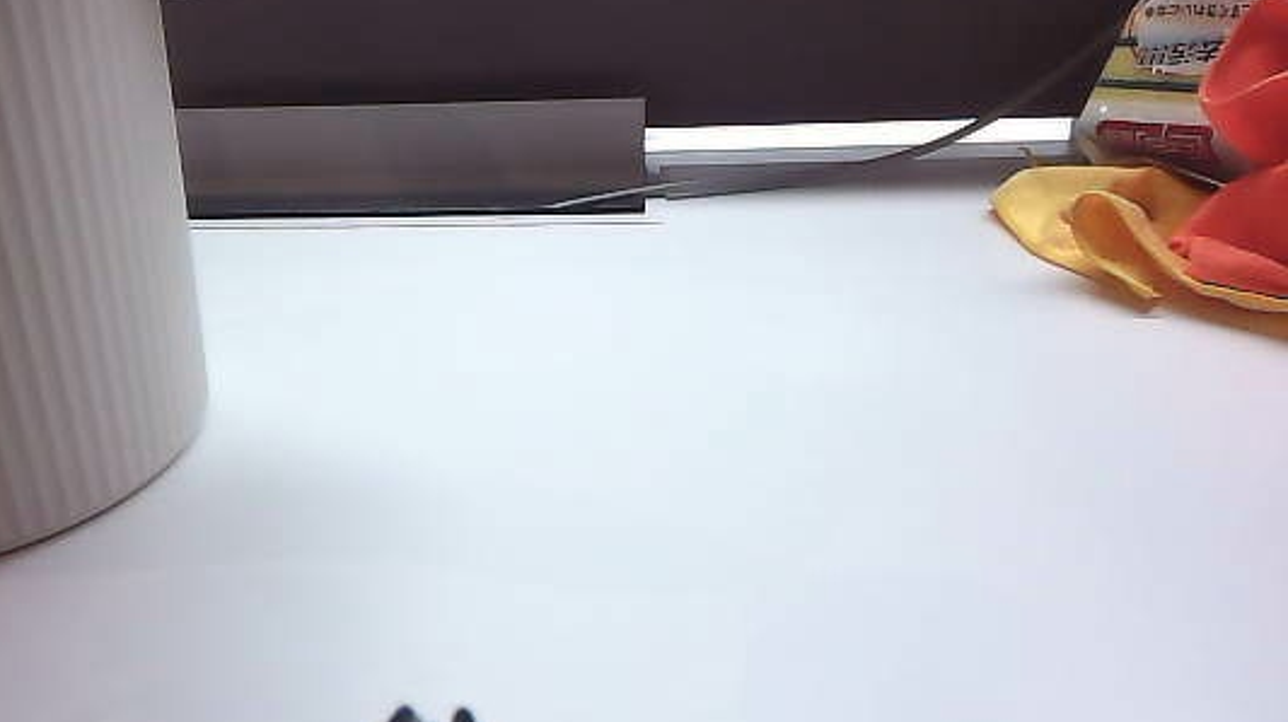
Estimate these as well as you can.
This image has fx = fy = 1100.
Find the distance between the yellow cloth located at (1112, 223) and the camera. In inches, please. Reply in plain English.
About 22.7 inches from the camera.
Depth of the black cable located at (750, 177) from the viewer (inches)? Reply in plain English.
30.1 inches, roughly.
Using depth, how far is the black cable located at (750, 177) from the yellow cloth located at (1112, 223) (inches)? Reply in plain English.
Around 9.6 inches.
